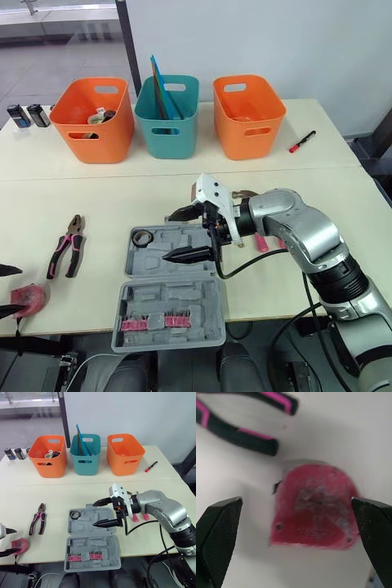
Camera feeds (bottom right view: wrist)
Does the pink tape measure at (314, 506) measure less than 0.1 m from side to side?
Yes
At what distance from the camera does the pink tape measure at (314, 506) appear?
Approx. 0.099 m
